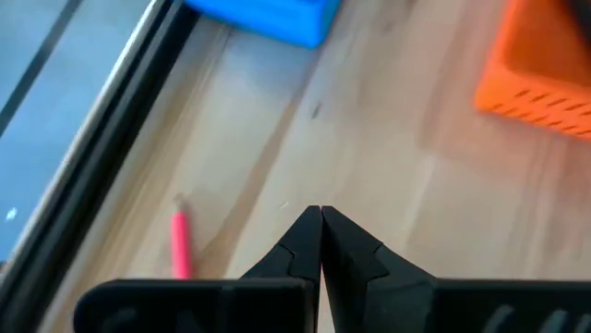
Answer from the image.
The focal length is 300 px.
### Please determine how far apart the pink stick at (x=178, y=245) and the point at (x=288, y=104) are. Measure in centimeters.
About 10.9 cm, straight-line.

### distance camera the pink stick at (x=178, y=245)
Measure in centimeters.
Its depth is about 17.9 cm.

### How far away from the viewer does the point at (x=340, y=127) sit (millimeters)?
I'd say 183 mm.

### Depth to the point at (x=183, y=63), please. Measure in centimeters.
Depth: 20.6 cm.

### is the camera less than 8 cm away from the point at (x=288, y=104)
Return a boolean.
false

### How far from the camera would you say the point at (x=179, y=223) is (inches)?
It's roughly 7.2 in from the lens.

